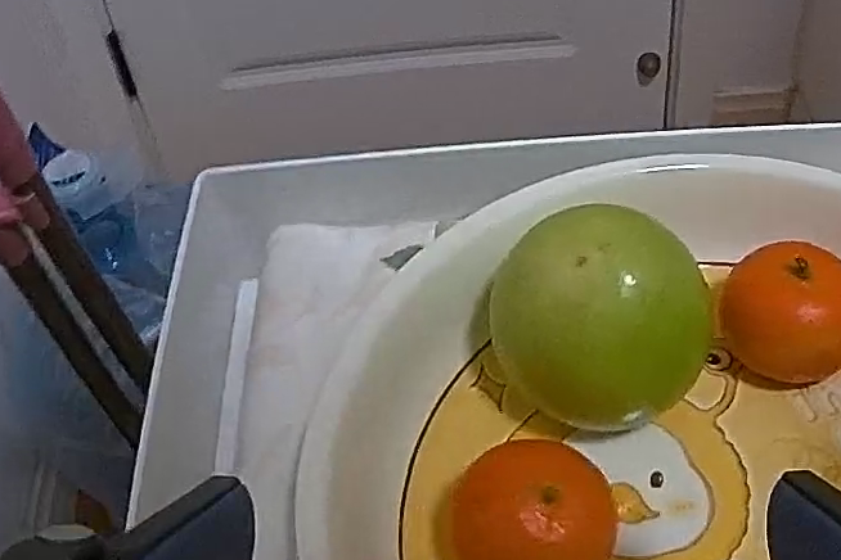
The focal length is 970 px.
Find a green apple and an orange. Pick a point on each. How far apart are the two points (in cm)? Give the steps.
Green apple: at (598, 306), depth ≈ 21.4 cm
Orange: at (526, 520), depth ≈ 19.8 cm
Difference in the image plane ≈ 4.8 cm
Depth difference = 21.4 − 19.8 = 1.6 cm
Straight-line distance = √(difference in the image plane² + depth difference²) = √(4.8² + 1.6²) = 5.1 cm
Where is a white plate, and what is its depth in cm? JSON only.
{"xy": [727, 202], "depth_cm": 26.9}
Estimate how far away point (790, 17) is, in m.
1.28
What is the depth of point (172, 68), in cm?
125.4
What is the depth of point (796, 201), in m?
0.27
